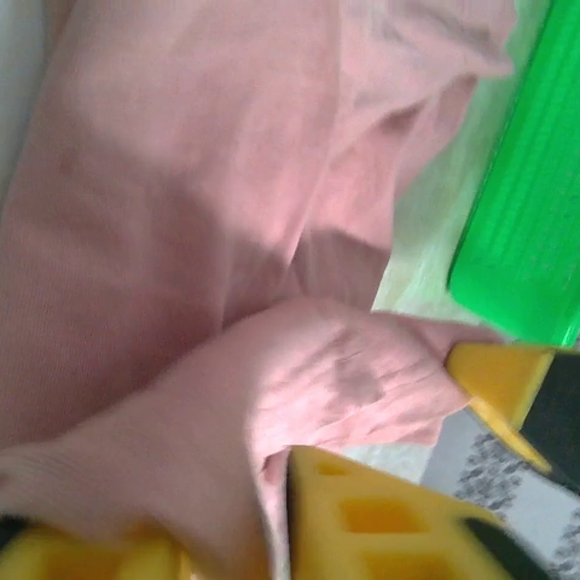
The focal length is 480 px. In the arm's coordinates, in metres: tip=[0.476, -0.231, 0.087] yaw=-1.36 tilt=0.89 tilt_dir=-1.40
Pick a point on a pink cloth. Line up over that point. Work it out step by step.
Pink cloth: pixel (221, 151)
Going straight down, the gripper lands at: (102, 376)
Error right in the picture ≈ 0.043 m
Error up in the picture ≈ 0.049 m
Picture right, in the arm's axes = (cos(yaw), sin(yaw)) = (cos(-1.36), sin(-1.36)) = (0.209, -0.978)
Picture up, in the arm's axes = (-sin(yaw), cos(yaw)) = (0.978, 0.209)
Move = error right × picture right + error up × picture up = 0.043 × (0.209, -0.978) + 0.049 × (0.978, 0.209) = (0.057, -0.032) m
Target = tip + move = (0.476, -0.231) + (0.057, -0.032) = (0.533, -0.263) m
Distance to move = √(0.057² + (-0.032)²) = 0.065 m
Already lined up (within 0.02 m)? 0.065 ≥ 0.02, so no
